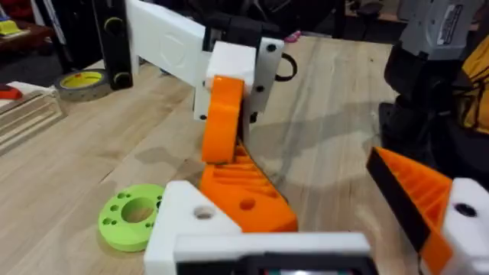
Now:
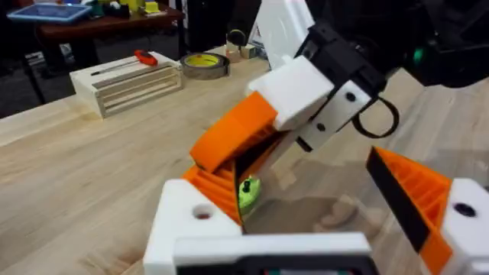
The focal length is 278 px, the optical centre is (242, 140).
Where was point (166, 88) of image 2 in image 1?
[43, 120]
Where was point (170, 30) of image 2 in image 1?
[45, 49]
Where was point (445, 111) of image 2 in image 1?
[329, 79]
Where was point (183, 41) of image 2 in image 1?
[65, 58]
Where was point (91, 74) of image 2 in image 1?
out of view
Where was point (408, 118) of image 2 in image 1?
[301, 93]
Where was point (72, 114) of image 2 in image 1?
out of view
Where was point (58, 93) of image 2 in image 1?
out of view
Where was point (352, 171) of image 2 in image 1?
[264, 157]
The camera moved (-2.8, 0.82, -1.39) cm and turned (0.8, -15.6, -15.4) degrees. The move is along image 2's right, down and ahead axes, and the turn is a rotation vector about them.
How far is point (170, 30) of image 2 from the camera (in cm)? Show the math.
Match in image 1: (45, 49)
Lens distortion: small
Corrected for the turn = (45, 49) rotated by (-0.8, 15.6, 15.4) degrees = (167, 31)
Shift in x = 167 - 170 = -3 px, too small to triangulate
Estimated depth ≈ 355.5 cm
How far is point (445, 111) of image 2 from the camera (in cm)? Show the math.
Match in image 1: (329, 79)
Lens distortion: small
Corrected for the turn = (329, 79) rotated by (-0.8, 15.6, 15.4) degrees = (437, 114)
Shift in x = 437 - 445 = -8 px, too small to triangulate
Estimated depth ≈ 58.1 cm
